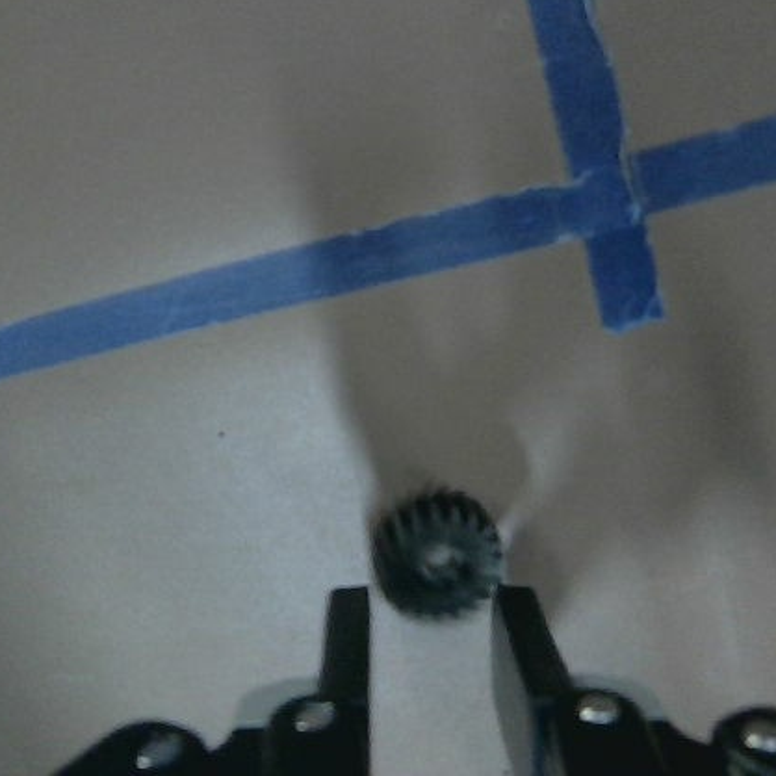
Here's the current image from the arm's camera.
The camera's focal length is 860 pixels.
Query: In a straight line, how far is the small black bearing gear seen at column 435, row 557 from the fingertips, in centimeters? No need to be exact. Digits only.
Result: 2
